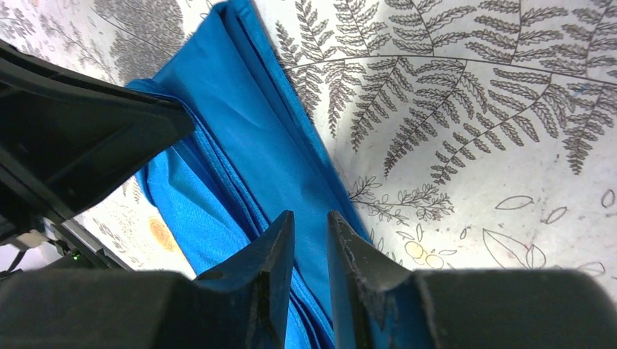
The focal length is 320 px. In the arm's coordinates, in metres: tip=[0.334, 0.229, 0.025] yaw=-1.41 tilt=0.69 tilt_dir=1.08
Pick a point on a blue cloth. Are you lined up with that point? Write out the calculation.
Blue cloth: pixel (247, 170)
Where the gripper would land if it went straight down: (327, 201)
Gap right in the image: about -0.054 m
Gap up in the image: about 0.004 m
Image right, in the arm's axes = (cos(yaw), sin(yaw)) = (cos(-1.41), sin(-1.41)) = (0.160, -0.987)
Image up, in the arm's axes = (-sin(yaw), cos(yaw)) = (0.987, 0.160)
Move = gap right * image right + gap up * image up = -0.054 * (0.160, -0.987) + 0.004 * (0.987, 0.160) = (-0.005, 0.054) m
Target = tip + move = (0.334, 0.229) + (-0.005, 0.054) = (0.329, 0.283) m
Distance to move = sqrt((-0.005)^2 + 0.054^2) = 0.054 m
Lined up (within 0.02 m)? 0.054 >= 0.02, so no
